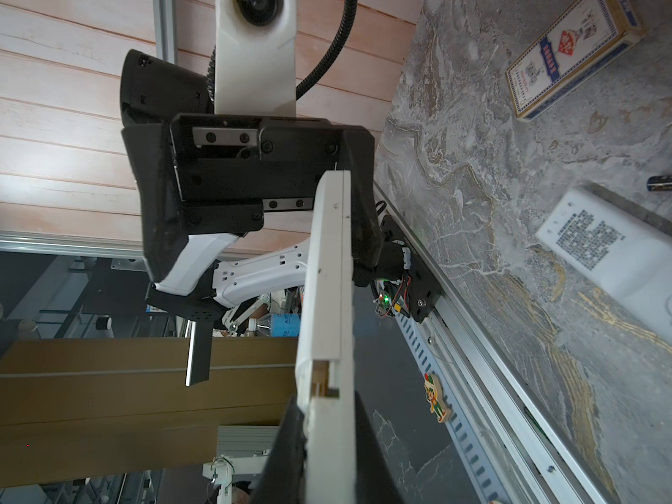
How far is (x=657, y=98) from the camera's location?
0.708 ft

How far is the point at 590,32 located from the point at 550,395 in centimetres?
28.9

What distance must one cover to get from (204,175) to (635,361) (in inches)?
12.71

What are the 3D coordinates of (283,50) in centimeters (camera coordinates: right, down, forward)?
(-2.7, -9.6, 14.2)

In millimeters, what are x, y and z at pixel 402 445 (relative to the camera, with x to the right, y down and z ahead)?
(106, 291, 465)

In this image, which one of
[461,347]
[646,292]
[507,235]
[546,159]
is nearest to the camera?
[646,292]

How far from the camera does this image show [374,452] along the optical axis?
0.226 ft

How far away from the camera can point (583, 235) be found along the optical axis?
235 mm

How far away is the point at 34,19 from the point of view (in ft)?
1.423

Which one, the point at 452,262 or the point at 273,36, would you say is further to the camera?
the point at 452,262

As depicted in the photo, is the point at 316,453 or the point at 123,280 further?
the point at 123,280

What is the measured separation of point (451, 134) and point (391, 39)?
30.2 cm

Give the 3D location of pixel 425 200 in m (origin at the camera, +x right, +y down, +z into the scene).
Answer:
(0.140, -0.077, 0.456)

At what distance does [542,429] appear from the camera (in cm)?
27.5

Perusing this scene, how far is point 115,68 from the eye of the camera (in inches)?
19.40

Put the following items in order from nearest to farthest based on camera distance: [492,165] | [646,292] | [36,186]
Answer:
[646,292]
[492,165]
[36,186]

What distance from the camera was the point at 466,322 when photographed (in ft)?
1.194

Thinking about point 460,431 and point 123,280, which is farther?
point 123,280

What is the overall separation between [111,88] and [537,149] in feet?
2.265

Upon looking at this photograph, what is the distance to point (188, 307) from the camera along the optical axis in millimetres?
421

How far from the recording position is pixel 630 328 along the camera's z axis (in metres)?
0.221

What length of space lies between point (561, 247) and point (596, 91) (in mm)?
126

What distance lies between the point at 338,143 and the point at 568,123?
23.5cm
